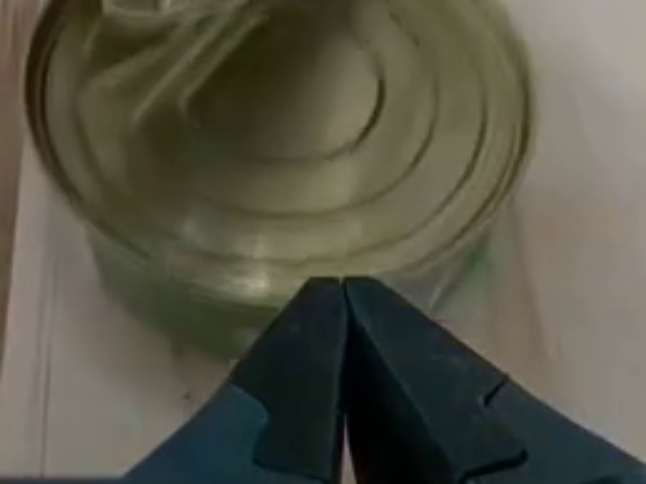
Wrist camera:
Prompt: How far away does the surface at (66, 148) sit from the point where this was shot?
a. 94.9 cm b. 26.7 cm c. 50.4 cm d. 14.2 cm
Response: d. 14.2 cm

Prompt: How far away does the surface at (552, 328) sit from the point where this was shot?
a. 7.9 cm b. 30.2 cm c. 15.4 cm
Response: c. 15.4 cm

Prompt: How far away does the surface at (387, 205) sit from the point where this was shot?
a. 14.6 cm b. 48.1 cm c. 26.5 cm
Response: a. 14.6 cm

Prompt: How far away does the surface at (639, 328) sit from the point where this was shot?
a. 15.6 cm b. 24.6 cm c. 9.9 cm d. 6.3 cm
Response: a. 15.6 cm

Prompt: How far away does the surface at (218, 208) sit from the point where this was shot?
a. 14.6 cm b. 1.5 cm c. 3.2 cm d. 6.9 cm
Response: a. 14.6 cm

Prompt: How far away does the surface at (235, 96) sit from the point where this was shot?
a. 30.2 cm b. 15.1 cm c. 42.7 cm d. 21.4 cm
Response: b. 15.1 cm

